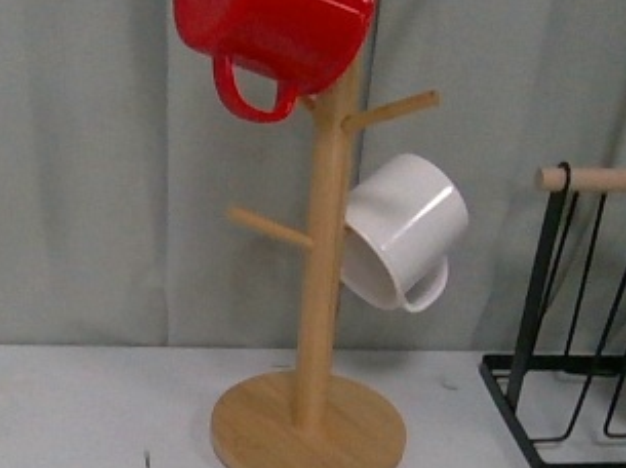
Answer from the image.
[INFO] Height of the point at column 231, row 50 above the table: 26 centimeters
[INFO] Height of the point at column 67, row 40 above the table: 24 centimeters
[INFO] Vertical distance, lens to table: 33 centimeters
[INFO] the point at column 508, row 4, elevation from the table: 26 centimeters
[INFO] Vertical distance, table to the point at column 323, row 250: 14 centimeters
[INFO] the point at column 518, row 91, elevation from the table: 21 centimeters
